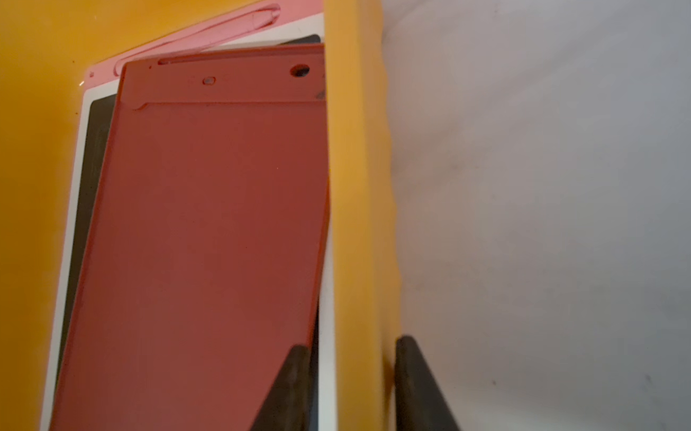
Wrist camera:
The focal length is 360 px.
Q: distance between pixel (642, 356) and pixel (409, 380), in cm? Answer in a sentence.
Between pixel (642, 356) and pixel (409, 380), the distance is 6.8 centimetres.
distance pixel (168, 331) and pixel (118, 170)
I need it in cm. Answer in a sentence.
The Euclidean distance from pixel (168, 331) to pixel (118, 170) measures 8.1 centimetres.
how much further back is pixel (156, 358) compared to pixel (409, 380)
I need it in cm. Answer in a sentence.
The depth offset of pixel (156, 358) relative to pixel (409, 380) is 7.5 centimetres.
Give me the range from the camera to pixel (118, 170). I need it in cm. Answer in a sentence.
The camera sees pixel (118, 170) at a depth of 17.8 centimetres.
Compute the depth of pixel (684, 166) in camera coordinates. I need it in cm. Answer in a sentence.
The camera depth at pixel (684, 166) is 9.8 centimetres.
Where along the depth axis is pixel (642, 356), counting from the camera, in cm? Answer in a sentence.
The z-distance from the camera to pixel (642, 356) is 10.1 centimetres.
